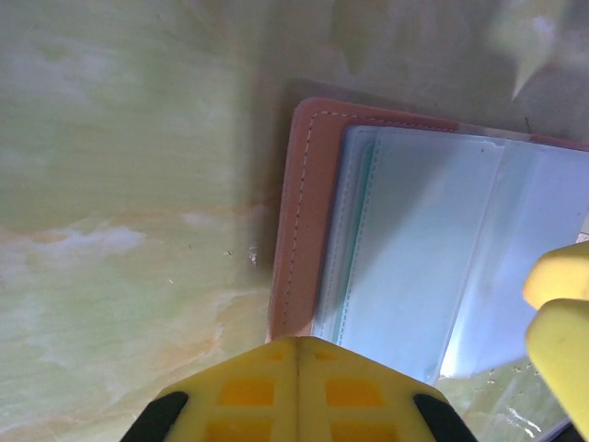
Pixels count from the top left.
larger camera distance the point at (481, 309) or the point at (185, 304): the point at (481, 309)
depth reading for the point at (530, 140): 134mm
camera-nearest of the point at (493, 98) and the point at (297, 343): the point at (297, 343)
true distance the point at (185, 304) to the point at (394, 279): 61mm
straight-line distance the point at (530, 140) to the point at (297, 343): 116mm
